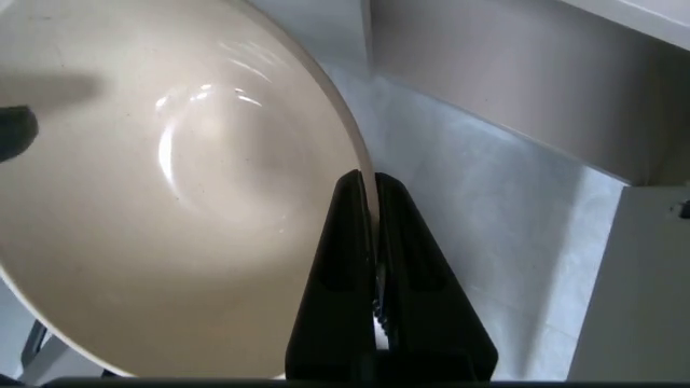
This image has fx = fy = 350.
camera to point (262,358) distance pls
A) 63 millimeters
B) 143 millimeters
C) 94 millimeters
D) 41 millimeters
B)
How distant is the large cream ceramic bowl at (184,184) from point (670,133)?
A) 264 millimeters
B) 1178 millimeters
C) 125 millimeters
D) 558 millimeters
D)
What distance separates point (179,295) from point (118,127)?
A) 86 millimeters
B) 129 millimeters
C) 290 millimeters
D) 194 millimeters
A)
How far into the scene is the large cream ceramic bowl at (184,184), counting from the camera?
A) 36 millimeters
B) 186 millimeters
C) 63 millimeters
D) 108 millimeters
B)
